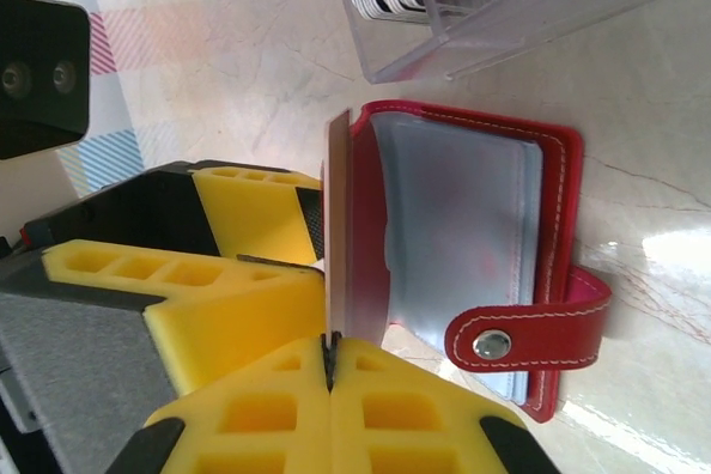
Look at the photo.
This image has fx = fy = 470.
- Which is closer to the manipulator's fingertips, the card at [334, 211] or the grey sleeves at [454, 211]?
- the card
